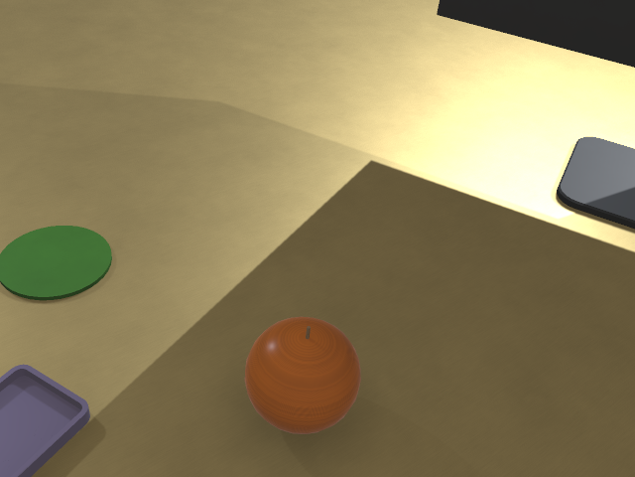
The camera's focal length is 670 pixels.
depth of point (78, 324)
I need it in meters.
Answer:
Point (78, 324) has a depth from the camera of 0.541 m.
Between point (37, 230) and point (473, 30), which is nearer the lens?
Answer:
Point (473, 30) and point (37, 230) differ in depth, and the closer of them is point (37, 230).
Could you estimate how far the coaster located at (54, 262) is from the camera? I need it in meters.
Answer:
The camera sees the coaster located at (54, 262) at a depth of 0.589 m.
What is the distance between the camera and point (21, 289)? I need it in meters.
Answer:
Point (21, 289) lies at roughly 0.560 m from the camera.
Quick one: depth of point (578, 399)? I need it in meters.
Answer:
From the viewpoint of this photo, point (578, 399) is 0.530 m away.
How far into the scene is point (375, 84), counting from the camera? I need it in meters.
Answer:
Seen from the camera, point (375, 84) lies at a depth of 0.936 m.
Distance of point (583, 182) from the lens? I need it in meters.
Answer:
Point (583, 182) has a depth from the camera of 0.767 m.
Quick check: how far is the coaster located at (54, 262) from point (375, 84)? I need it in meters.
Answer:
The straight-line distance between the coaster located at (54, 262) and point (375, 84) is 0.526 m.
